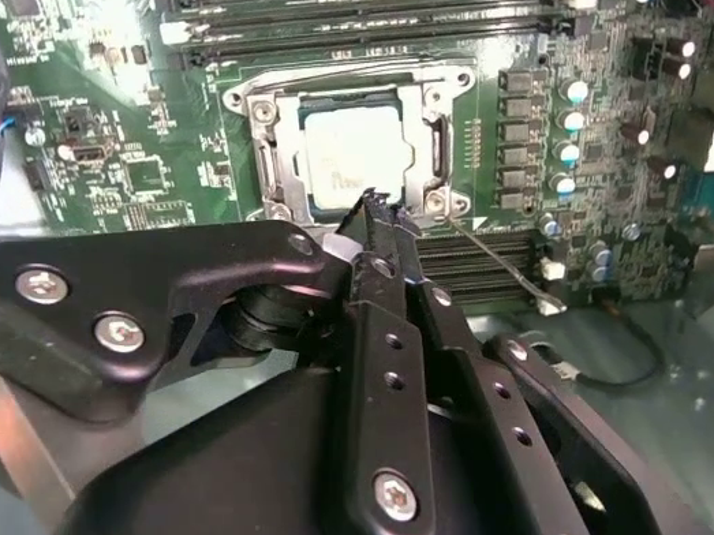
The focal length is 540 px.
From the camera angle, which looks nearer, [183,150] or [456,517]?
[456,517]

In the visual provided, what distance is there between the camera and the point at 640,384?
23.3 centimetres

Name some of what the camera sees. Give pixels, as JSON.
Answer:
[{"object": "thin wire lever", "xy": [523, 283]}]

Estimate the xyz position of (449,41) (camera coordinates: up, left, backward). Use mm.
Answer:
(89, -36, -213)

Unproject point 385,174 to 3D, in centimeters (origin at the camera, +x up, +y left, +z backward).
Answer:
(4.0, -1.2, -23.1)

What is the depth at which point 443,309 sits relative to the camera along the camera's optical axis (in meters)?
0.122

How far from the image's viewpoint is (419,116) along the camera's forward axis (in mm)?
220

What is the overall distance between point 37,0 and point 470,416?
21.7 cm

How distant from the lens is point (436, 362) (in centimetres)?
10.6

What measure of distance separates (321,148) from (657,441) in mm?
174

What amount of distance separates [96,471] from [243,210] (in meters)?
0.190

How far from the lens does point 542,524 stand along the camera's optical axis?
0.068 metres

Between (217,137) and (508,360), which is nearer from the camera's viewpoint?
(508,360)

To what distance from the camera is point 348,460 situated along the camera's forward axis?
0.212ft

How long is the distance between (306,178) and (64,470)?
7.14 inches

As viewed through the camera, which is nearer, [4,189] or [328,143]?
[328,143]

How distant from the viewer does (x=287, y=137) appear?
0.222m

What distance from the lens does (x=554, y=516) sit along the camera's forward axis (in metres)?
0.071
